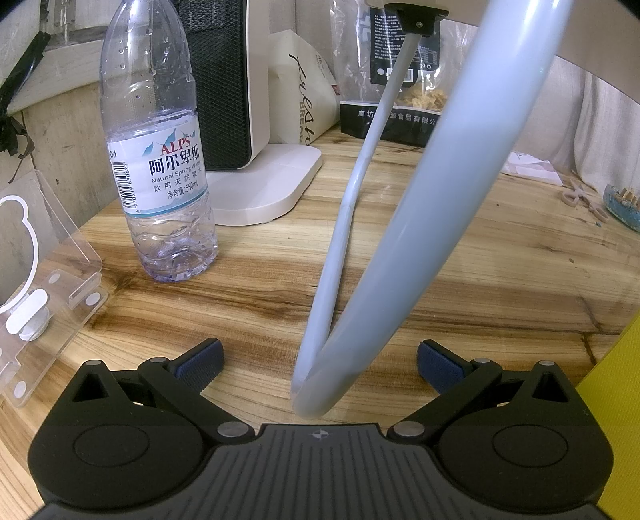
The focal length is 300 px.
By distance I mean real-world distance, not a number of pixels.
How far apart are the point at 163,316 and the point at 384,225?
0.20 metres

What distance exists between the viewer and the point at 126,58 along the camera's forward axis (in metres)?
0.10

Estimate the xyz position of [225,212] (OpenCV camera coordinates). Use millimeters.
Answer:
(-84, -51, 252)

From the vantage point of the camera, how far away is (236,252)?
0.752ft

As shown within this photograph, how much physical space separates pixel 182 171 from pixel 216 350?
107 millimetres

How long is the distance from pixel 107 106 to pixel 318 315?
0.17 metres

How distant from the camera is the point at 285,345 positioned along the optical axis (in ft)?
0.52

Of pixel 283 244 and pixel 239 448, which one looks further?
pixel 283 244

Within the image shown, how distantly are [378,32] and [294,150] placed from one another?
32.1cm

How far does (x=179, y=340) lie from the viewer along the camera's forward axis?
159 millimetres

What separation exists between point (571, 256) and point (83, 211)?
0.58m

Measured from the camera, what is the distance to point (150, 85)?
0.12 metres

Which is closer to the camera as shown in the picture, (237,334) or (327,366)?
(327,366)

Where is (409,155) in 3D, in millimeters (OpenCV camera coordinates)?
(145, -184, 443)

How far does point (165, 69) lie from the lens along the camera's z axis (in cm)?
12.2

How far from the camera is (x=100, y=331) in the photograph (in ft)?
0.52

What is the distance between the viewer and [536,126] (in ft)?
1.64

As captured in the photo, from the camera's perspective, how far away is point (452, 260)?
22.3cm

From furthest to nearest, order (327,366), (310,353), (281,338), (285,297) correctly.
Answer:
(285,297) > (281,338) > (310,353) > (327,366)

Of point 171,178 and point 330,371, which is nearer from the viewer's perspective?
point 330,371

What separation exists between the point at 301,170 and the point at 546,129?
0.62m

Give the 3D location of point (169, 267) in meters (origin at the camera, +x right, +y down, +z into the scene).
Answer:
(-0.106, -0.001, 0.191)

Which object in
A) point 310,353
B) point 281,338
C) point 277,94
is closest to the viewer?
point 310,353
